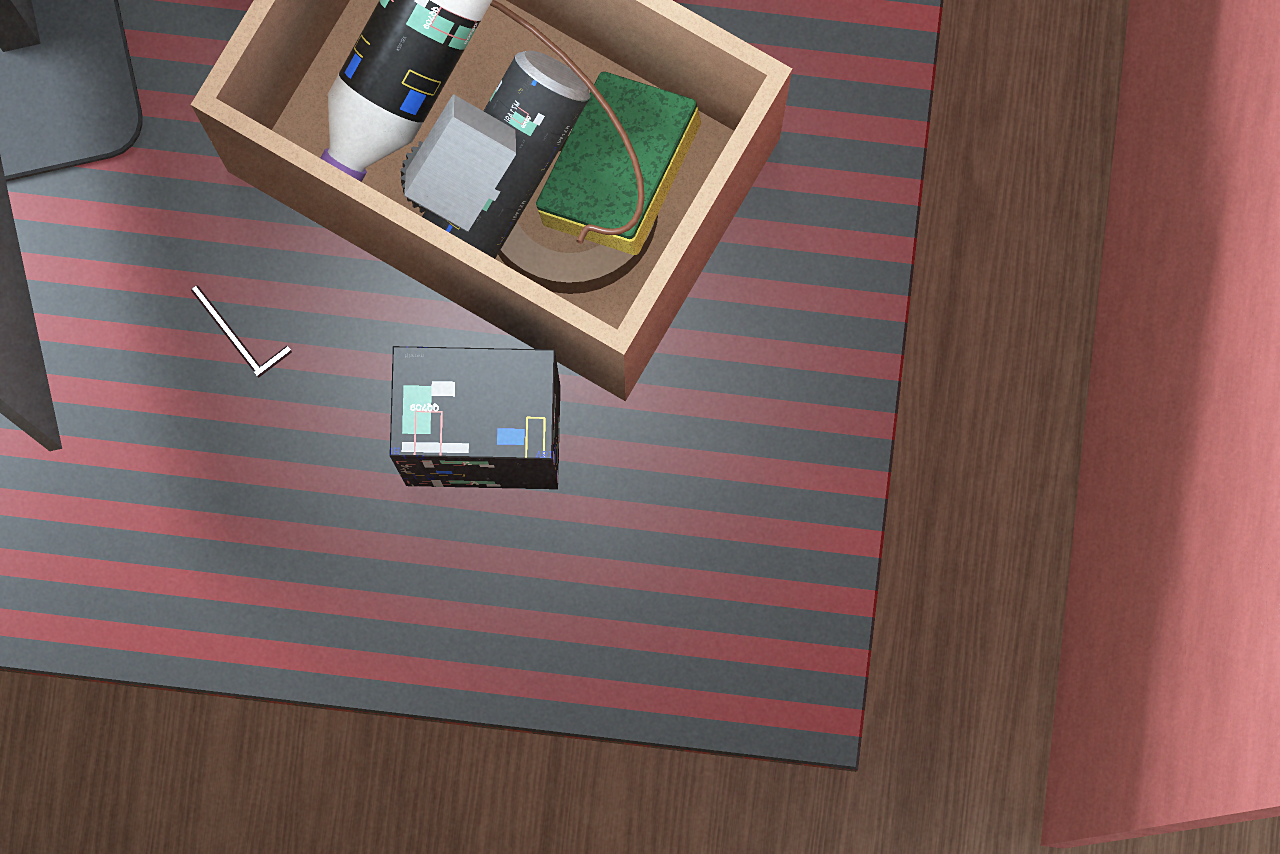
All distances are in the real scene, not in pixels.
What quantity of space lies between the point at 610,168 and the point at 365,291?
0.20 meters

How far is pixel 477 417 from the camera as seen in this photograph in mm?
2430

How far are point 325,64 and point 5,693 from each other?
1.01 metres

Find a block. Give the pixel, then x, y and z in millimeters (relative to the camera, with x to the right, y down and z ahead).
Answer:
(460, 163), at (-109, -159, 2435)

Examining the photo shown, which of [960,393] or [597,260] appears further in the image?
[960,393]

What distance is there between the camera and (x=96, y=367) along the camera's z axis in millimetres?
2610

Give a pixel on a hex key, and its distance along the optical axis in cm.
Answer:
(235, 338), 260.8 cm

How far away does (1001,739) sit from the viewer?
345.2cm

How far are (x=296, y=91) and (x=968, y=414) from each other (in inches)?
40.07

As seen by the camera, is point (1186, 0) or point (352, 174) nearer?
point (352, 174)

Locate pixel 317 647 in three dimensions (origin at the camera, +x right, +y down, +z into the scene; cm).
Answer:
(-20.7, 14.2, 258.9)

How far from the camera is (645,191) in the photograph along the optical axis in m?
2.52

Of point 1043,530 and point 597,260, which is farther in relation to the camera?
point 1043,530

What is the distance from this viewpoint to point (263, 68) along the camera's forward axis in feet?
8.18

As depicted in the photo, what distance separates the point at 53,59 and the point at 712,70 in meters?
0.45

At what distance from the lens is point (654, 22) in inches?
96.28

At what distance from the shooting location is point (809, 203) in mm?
2623

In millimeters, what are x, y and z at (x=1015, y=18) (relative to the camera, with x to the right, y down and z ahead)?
(329, -358, 3528)

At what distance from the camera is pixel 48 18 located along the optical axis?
2.63m
